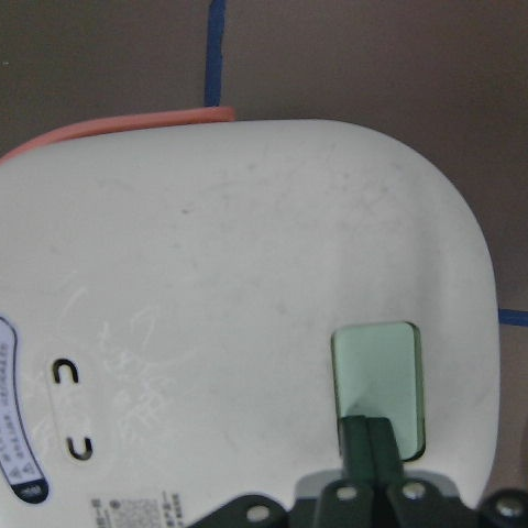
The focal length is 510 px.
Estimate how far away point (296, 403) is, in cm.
15.0
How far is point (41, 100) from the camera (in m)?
0.32
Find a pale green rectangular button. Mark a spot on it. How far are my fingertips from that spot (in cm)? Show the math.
Where the fingertips would meet: at (366, 451), depth ≈ 16.0 cm
Pale green rectangular button: at (377, 373), depth ≈ 14.8 cm
Forward = object depth - fingertip depth = 14.8 - 16.0 = -1.2 cm
Right of the fingertips ≈ 0.2 cm
Down from the fingertips ≈ -2.7 cm
Total distance = √(forward² + right² + down²) = √((-1.2)² + 0.2² + (-2.7)²) = 3.0 cm
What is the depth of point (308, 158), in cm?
14.3
